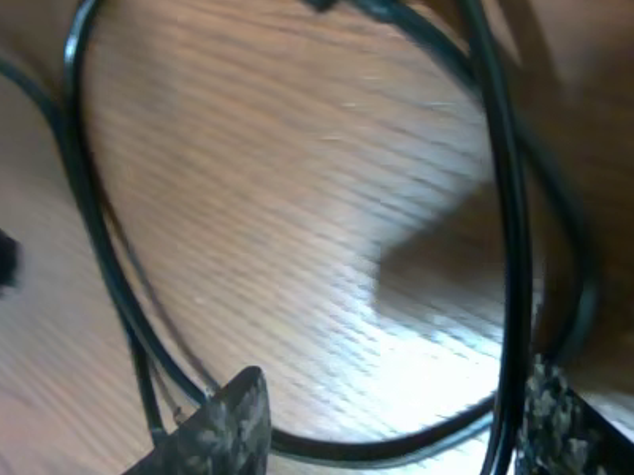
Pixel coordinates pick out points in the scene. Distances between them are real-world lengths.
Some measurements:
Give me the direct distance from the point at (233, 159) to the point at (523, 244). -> About 7.1 centimeters.
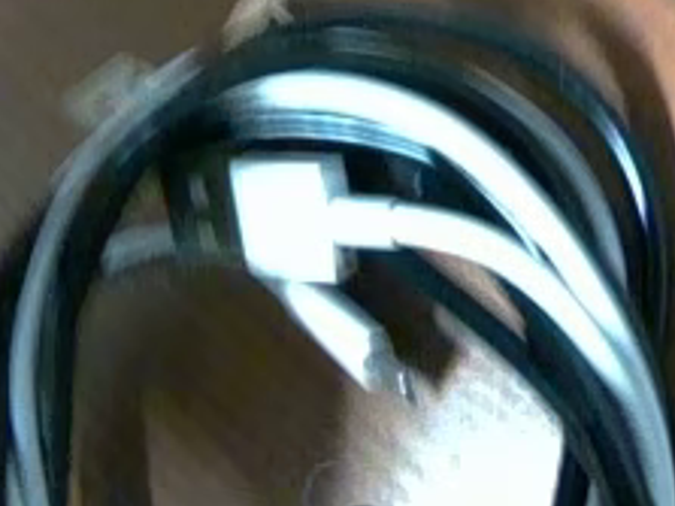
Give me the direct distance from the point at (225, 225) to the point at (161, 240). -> About 1.5 centimeters.
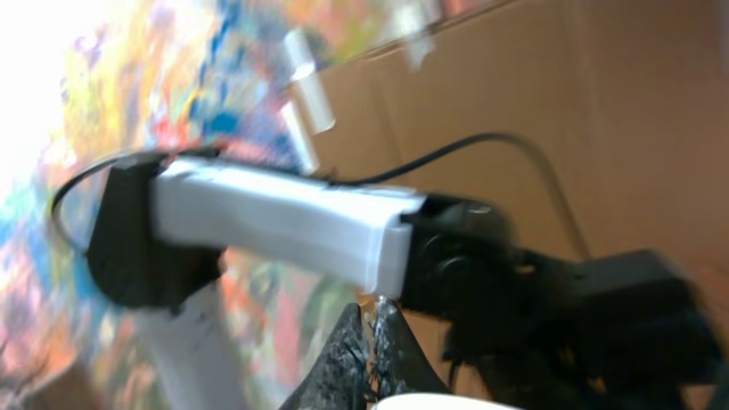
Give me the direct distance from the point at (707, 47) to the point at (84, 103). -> About 142.2 centimeters.
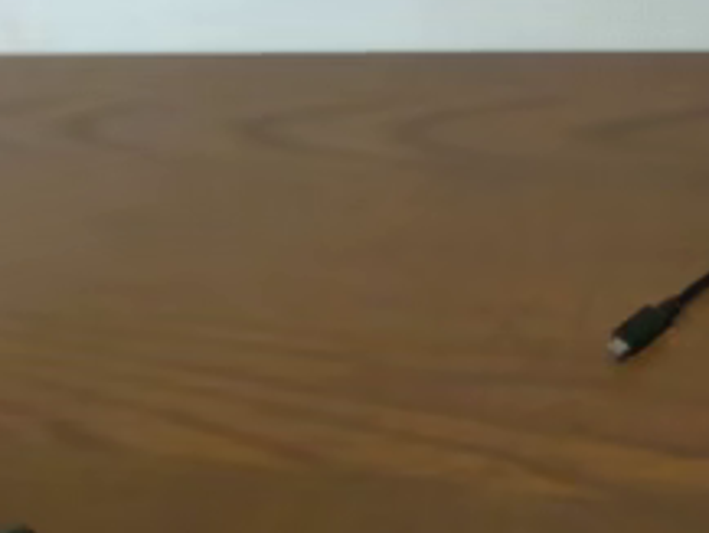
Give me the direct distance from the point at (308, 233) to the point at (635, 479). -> About 21.6 centimeters.
